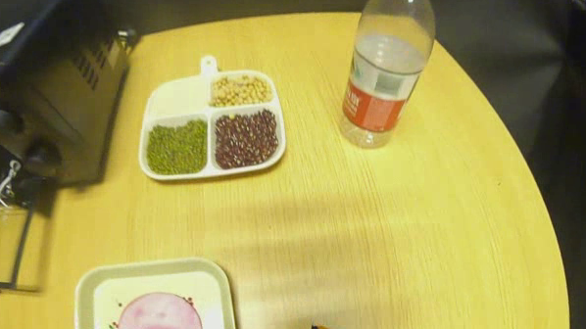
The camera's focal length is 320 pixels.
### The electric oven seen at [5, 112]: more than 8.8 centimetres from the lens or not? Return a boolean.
true

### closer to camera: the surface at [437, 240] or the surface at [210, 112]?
the surface at [437, 240]

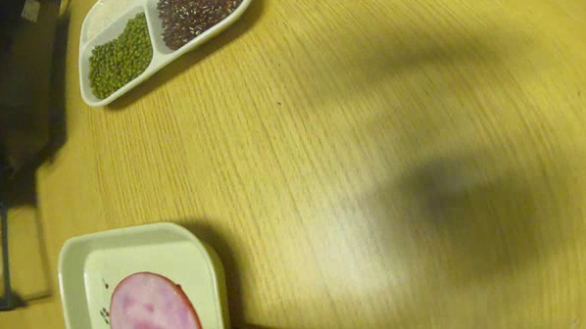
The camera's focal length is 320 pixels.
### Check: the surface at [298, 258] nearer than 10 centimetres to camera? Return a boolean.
false

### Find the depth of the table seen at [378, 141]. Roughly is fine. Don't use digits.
thirteen centimetres

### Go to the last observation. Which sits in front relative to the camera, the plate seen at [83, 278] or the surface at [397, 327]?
the surface at [397, 327]

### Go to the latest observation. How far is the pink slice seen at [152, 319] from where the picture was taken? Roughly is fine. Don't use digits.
fourteen centimetres

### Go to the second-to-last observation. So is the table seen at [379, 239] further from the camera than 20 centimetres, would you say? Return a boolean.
true

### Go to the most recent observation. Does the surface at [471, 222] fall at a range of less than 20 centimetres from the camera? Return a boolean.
true

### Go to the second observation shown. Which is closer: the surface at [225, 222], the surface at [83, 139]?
the surface at [225, 222]

